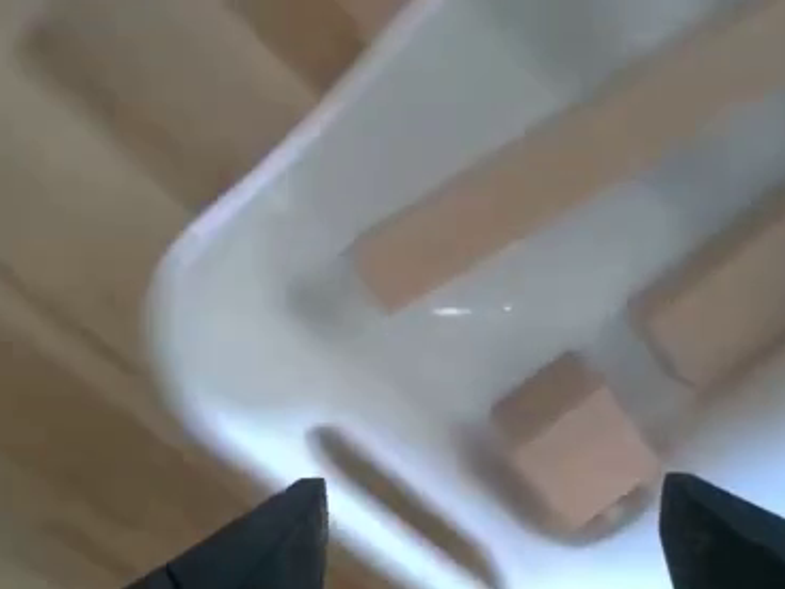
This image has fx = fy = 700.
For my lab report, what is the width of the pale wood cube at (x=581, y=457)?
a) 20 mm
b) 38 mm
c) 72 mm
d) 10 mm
b) 38 mm
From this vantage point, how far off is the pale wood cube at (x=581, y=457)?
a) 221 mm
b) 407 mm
a) 221 mm
